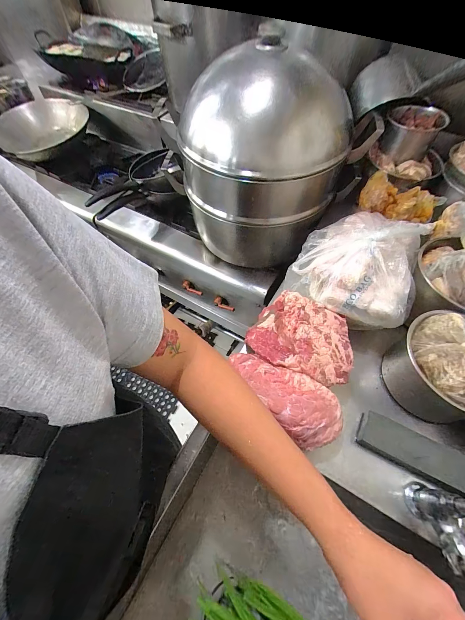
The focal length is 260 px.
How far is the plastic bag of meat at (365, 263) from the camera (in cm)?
46.4
